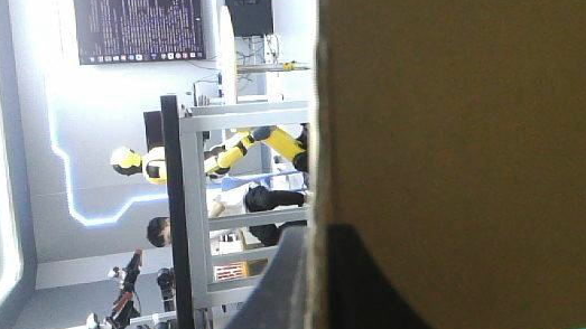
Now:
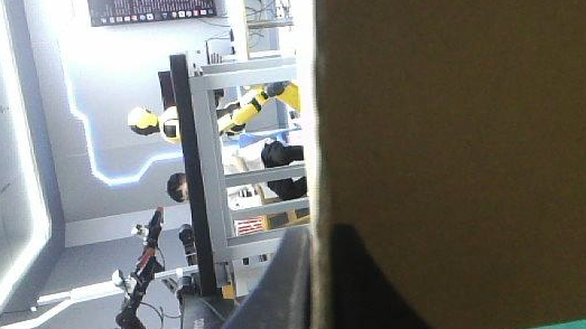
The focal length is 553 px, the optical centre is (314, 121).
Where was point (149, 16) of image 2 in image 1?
[138, 56]
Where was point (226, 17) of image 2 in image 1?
[215, 60]
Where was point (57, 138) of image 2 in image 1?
[36, 175]
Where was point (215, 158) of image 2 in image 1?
[200, 199]
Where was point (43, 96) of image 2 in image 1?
[25, 133]
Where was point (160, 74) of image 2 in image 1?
[146, 114]
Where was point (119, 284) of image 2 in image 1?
out of view
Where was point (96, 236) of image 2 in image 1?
[70, 279]
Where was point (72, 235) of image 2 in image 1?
[44, 277]
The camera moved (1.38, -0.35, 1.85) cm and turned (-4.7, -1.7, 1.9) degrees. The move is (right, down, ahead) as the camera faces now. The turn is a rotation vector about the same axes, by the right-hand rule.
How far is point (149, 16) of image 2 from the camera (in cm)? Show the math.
In image 1: (138, 56)
Lens distortion: small
Without the rotation = (138, 56) rotated by (4.7, 1.7, -1.9) degrees = (151, 16)
Disparity in x = 151 - 149 = 2 px, too small to triangulate
Estimated depth: about 518.8 cm
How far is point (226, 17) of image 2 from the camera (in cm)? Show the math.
In image 1: (215, 60)
Lens distortion: small
Without the rotation = (215, 60) rotated by (4.7, 1.7, -1.9) degrees = (228, 17)
Disparity in x = 228 - 226 = 2 px, too small to triangulate
Estimated depth: about 532.3 cm
